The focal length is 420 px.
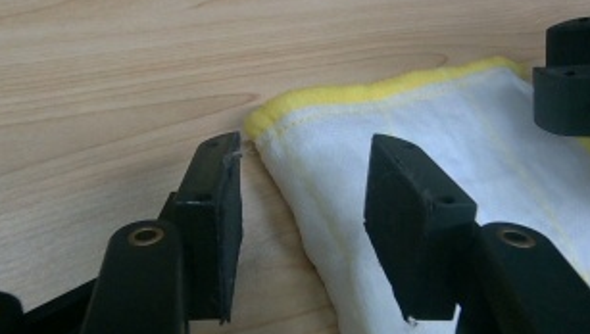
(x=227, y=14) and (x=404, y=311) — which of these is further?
(x=227, y=14)

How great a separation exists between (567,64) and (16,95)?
0.201 m

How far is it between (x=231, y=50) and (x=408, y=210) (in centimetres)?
10.6

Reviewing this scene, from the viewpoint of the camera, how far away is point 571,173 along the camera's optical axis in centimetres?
17.6

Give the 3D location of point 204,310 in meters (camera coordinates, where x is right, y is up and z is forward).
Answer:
(-0.017, -0.027, 0.077)

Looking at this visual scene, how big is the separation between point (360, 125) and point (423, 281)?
0.236ft

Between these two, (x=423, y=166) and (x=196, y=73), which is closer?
(x=423, y=166)

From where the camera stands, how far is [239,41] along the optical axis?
0.532 ft

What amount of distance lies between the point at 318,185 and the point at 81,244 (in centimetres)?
6.6

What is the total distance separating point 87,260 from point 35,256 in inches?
0.51

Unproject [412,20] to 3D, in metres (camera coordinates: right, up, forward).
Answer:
(0.056, 0.071, 0.203)

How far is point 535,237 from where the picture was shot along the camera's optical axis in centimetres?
7.0

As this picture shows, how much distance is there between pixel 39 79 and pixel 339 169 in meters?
0.100

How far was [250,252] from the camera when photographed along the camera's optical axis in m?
0.125

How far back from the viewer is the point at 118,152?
0.126m

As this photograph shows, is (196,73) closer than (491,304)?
No

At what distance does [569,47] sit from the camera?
16.6cm

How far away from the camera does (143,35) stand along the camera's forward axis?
14.9 centimetres

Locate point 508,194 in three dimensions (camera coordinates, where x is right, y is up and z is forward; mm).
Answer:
(79, -10, 159)

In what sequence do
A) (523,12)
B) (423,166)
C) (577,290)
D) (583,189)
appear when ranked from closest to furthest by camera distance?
(577,290) < (423,166) < (583,189) < (523,12)

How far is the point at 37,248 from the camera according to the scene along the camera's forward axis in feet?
0.349

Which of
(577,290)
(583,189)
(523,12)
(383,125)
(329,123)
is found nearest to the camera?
(577,290)

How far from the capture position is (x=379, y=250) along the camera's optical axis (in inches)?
3.53
